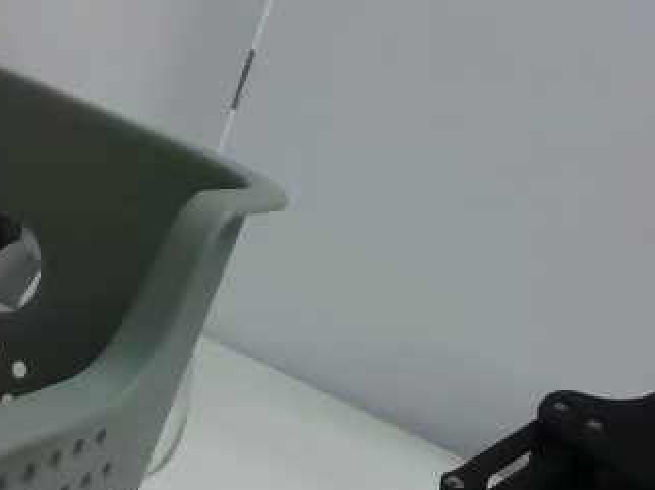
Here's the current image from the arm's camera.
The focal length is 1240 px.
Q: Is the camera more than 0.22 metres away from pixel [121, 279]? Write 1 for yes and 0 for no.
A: 1
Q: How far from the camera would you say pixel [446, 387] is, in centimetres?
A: Its depth is about 84.6 centimetres.
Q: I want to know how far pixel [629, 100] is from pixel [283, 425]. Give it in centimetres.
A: ~30.0 centimetres
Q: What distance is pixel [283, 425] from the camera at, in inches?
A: 29.5 inches or so.
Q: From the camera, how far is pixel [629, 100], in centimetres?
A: Pixel [629, 100] sits about 80.3 centimetres away.
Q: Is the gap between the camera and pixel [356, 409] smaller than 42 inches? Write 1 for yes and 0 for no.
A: 1
